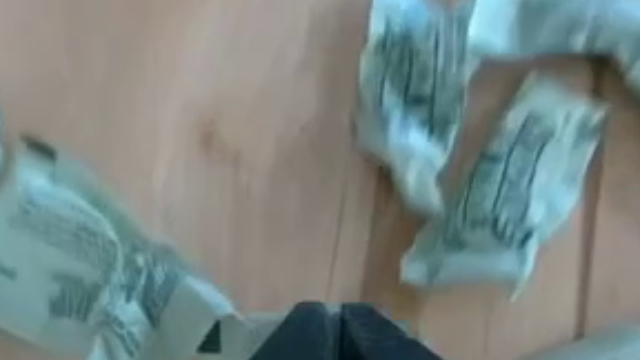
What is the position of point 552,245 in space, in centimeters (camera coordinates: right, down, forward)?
(4.6, 1.3, 14.7)

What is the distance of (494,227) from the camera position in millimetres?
134

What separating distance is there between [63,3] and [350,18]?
5.9cm

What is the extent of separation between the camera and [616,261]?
0.149 m

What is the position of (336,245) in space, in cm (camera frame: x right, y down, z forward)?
(0.3, 1.3, 14.0)

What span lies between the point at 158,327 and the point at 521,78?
91 mm

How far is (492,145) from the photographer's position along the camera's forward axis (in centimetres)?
14.3

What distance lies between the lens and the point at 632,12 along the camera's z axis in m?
0.152

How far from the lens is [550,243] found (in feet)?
0.483

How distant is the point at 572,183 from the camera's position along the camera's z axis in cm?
14.5

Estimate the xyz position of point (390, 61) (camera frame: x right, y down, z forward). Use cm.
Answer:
(1.4, -2.3, 14.6)

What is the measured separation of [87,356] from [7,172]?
0.037m

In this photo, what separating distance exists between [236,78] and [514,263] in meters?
0.064

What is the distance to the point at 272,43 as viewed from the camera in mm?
150

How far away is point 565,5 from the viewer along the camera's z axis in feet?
0.493

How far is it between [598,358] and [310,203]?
2.44 inches

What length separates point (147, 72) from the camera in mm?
144
